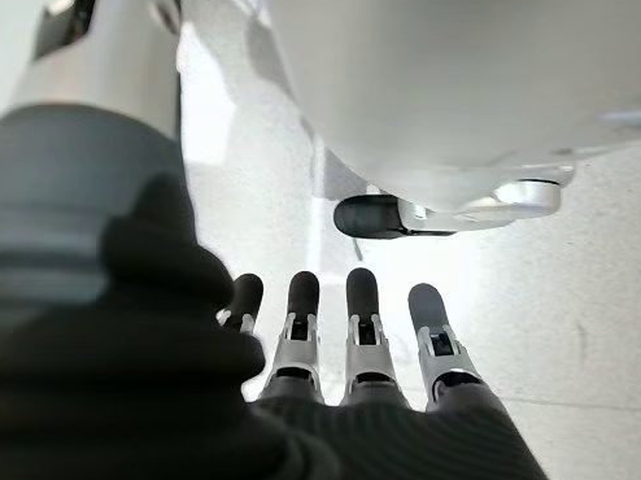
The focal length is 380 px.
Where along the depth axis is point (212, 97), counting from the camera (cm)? 59.8 cm or so.
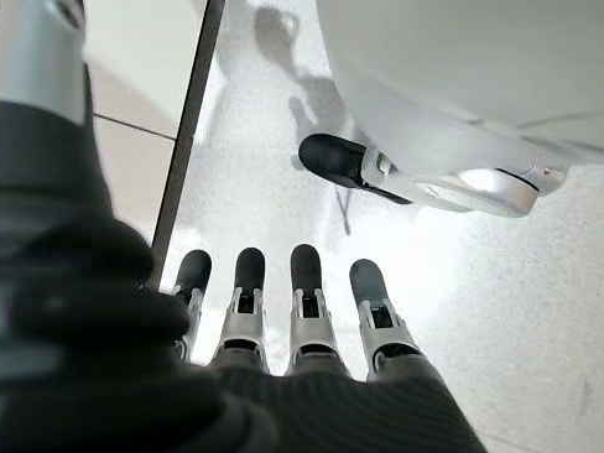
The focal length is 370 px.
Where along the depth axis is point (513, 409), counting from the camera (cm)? 53.6 cm or so.
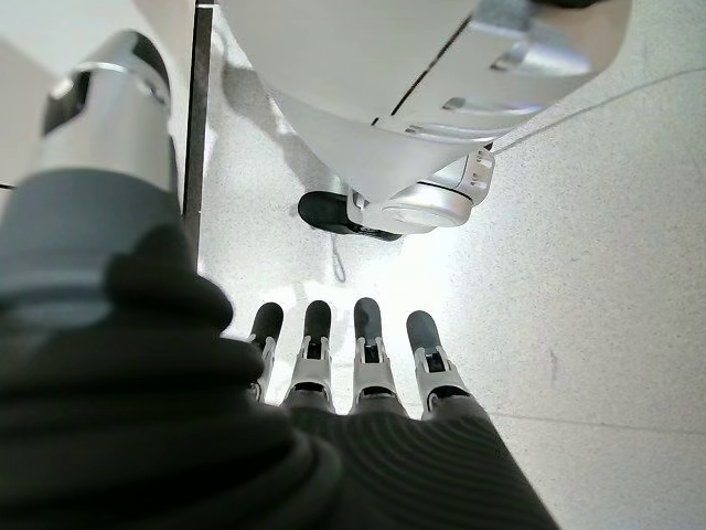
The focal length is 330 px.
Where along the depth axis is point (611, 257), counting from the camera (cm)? 50.9 cm or so.
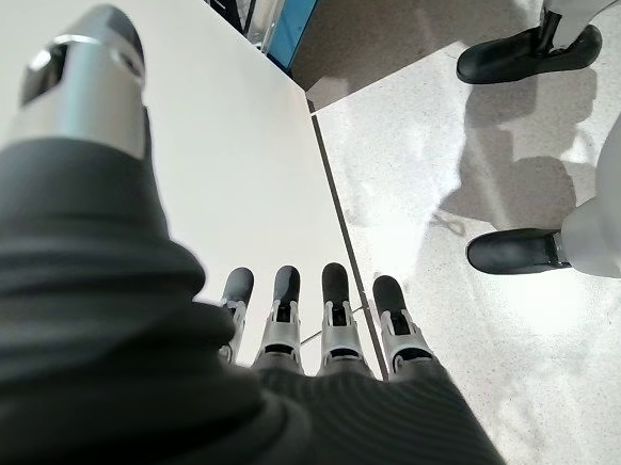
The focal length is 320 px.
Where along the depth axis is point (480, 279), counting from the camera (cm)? 51.1 cm or so.
